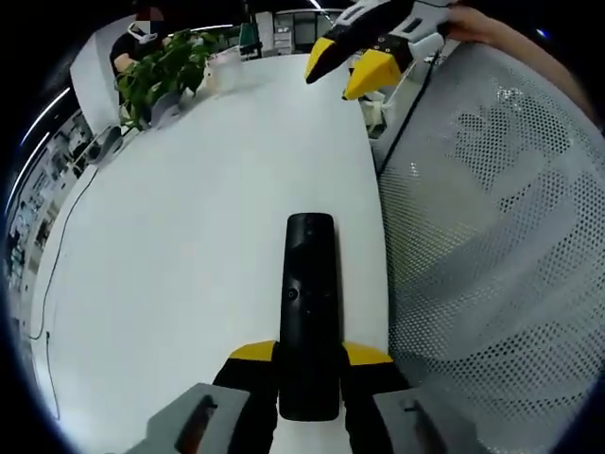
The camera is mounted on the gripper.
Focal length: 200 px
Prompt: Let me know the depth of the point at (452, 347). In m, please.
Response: Around 0.101 m

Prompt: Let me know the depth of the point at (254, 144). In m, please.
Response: Around 0.244 m

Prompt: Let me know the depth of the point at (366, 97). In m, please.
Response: Around 0.773 m

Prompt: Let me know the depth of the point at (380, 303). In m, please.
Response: Around 0.139 m

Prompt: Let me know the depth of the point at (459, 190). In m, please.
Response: Around 0.121 m

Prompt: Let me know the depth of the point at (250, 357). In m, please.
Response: Around 0.084 m

